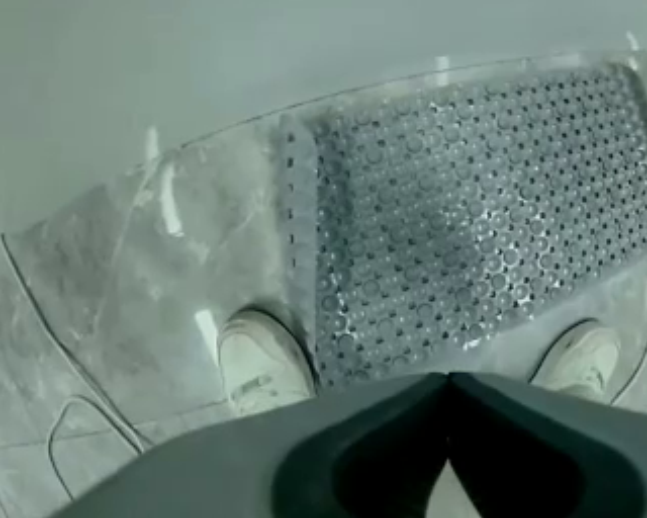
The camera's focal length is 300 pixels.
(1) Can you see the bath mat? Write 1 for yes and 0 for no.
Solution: 1
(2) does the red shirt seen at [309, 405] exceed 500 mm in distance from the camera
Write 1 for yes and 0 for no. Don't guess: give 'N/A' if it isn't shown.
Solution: N/A
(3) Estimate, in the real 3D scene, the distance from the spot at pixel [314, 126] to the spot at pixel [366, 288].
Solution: From the spot at pixel [314, 126] to the spot at pixel [366, 288] it is 228 mm.
